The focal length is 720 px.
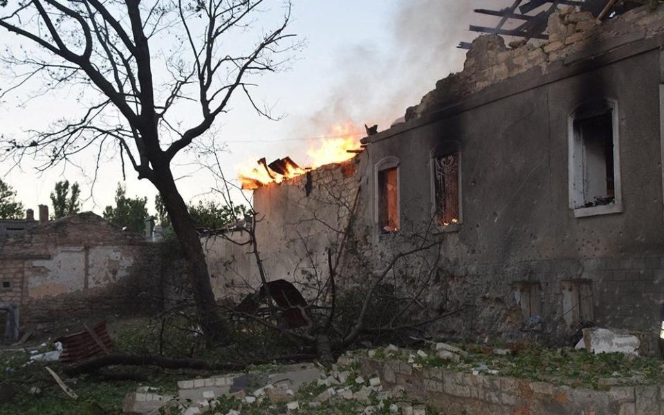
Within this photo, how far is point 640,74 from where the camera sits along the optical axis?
30.2 feet

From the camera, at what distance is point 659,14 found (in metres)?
9.04

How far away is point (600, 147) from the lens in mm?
10109

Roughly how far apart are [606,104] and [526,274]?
2717 millimetres

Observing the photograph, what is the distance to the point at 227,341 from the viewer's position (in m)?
11.9

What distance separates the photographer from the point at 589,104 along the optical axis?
986 centimetres

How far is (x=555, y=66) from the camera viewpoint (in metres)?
10.5

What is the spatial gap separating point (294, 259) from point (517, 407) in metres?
11.7

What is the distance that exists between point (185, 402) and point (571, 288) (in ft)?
18.7

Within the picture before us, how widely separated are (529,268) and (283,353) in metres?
3.83

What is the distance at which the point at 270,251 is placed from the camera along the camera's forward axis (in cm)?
1852

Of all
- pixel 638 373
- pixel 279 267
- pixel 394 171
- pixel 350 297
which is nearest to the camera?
pixel 638 373

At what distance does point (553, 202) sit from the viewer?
33.8 ft

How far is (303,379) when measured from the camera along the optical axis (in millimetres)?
7973

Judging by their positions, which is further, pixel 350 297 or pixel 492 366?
pixel 350 297

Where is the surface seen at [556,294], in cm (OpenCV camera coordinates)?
(318, 124, 1014)

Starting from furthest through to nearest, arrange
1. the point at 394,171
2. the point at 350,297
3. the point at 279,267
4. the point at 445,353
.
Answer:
the point at 279,267, the point at 394,171, the point at 350,297, the point at 445,353

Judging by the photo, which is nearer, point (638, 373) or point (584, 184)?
point (638, 373)

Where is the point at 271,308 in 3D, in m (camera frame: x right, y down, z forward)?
(-0.91, 1.52, 10.77)

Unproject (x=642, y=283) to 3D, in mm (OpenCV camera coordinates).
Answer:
(3879, 947, 8945)

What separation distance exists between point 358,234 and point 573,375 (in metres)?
9.14

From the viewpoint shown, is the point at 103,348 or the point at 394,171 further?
the point at 394,171

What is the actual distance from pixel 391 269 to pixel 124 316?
40.5 ft
